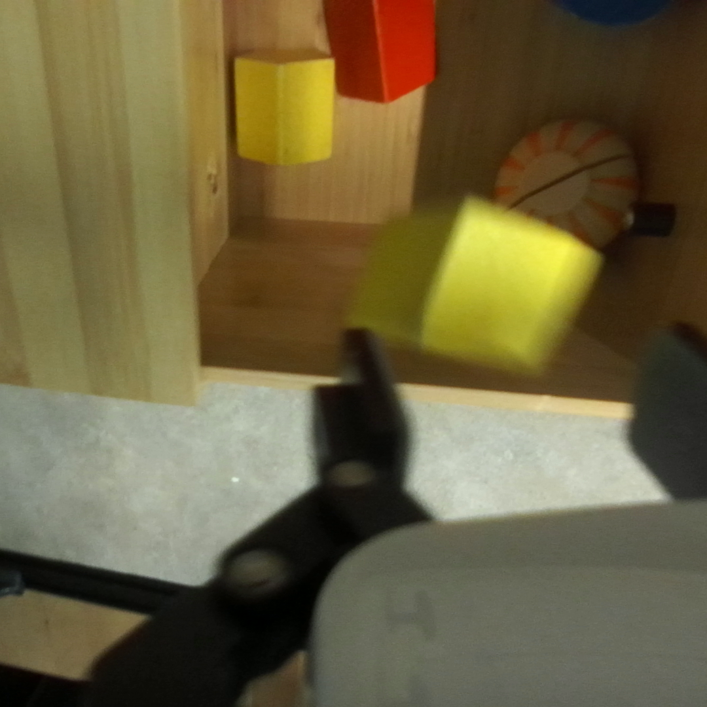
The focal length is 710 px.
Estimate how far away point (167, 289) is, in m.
0.21
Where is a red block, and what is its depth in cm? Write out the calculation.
Pixel: (381, 30)
Edge pixels: (331, 51), (435, 51)
Apparent size = 435 - 331 = 104 px
Actual size ≈ 4.3 cm
Distance = focal length * actual size / apparent size = 710 * 4.3 / 104 = 29.4 cm
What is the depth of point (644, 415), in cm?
13.7
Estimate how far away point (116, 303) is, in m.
0.22
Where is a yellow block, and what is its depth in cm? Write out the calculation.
Pixel: (285, 79)
Edge pixels: (284, 51), (284, 164)
Apparent size = 164 - 51 = 113 px
Actual size ≈ 4.5 cm
Distance = focal length * actual size / apparent size = 710 * 4.5 / 113 = 28.3 cm
